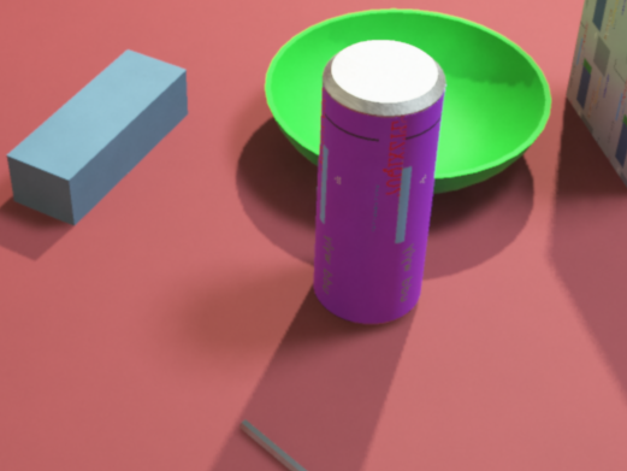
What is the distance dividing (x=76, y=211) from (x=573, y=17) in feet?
1.172

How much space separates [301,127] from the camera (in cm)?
71.0

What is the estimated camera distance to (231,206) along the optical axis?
2.233 ft

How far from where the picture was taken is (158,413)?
1.890 feet

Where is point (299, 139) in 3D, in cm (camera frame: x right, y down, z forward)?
(-0.7, -5.0, 66.1)

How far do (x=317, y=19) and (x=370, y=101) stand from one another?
297 millimetres

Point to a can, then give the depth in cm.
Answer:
[376, 178], 55.3 cm

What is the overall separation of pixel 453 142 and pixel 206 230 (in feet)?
0.502

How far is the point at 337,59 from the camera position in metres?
0.551

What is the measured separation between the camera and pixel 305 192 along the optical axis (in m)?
0.691

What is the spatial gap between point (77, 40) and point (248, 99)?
0.124 meters

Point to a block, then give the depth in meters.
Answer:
(98,136), 0.670 meters

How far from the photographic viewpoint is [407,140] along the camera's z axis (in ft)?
1.774

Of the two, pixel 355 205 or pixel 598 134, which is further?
pixel 598 134

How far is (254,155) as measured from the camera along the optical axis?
0.712 metres

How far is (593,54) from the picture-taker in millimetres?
715

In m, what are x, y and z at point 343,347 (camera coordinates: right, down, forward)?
(0.014, 0.053, 0.609)
